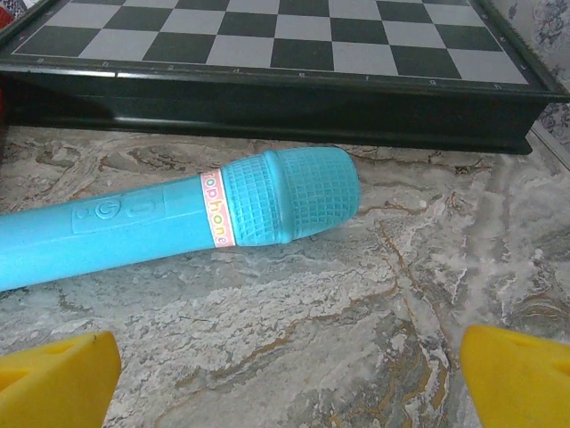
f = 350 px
I'd like the distance from the camera to the teal-blue toy microphone located at (179, 215). Use centimeters.
Answer: 14.8
What's the depth to the surface at (62, 371) in centimeters?
Answer: 7.3
Estimate the distance between the camera and the surface at (457, 264). Use centimeters.
Answer: 17.7
Pick the nearer of the surface at (22, 375) and the surface at (528, 62).
Answer: surface at (22, 375)
The surface at (306, 66) — depth in centimeters?
Answer: 21.7
the surface at (236, 19) further than 46 centimeters from cam
Reply YES or NO.
Answer: NO
Tell me the distance from the viewpoint to the surface at (73, 127). Use centimeters.
Answer: 23.0
